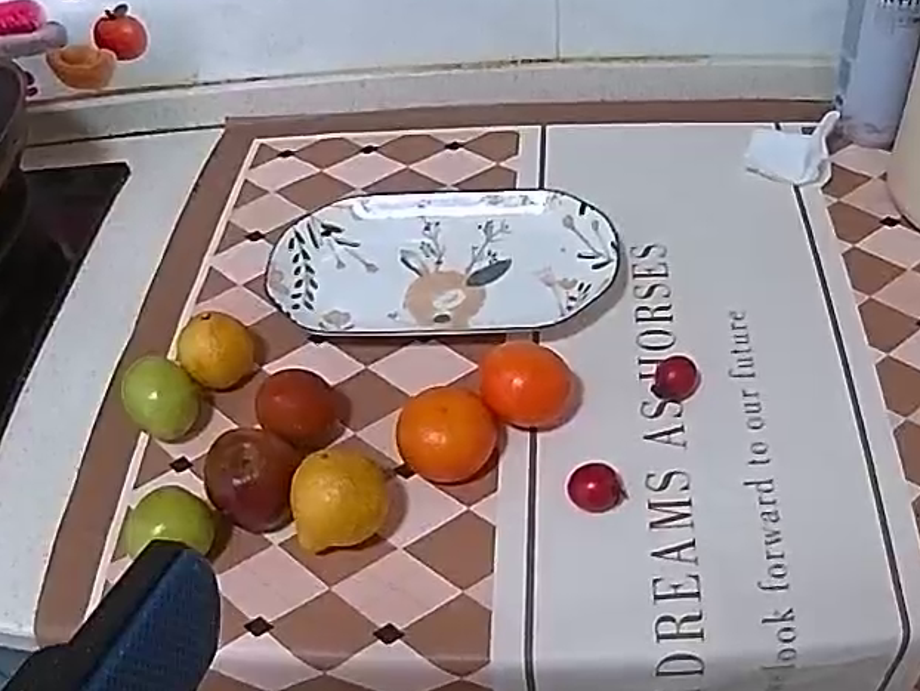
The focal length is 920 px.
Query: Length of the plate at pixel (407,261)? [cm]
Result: Somewhere around 27.9 cm.
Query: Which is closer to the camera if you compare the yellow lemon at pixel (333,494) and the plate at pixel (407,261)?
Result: Looks like the yellow lemon.
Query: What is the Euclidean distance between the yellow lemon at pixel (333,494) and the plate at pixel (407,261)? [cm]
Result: They're about 25.1 cm apart.
